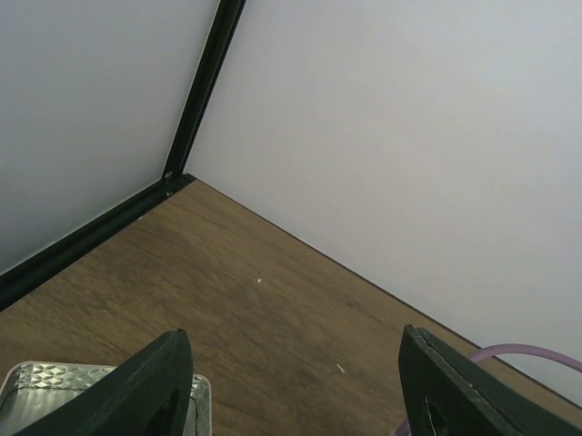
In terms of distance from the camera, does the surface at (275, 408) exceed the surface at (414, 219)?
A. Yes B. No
B
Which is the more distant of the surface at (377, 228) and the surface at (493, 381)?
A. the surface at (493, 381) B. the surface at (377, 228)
B
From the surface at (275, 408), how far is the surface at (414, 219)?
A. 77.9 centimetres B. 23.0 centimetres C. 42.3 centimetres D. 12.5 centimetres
C
